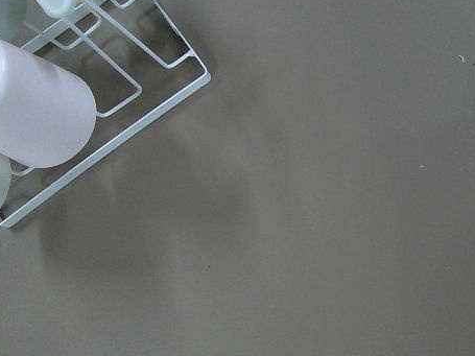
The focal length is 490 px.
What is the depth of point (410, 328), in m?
0.39
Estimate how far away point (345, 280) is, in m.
0.40
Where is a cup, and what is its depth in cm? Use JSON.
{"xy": [34, 108], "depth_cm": 30.3}
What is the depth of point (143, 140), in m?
0.44
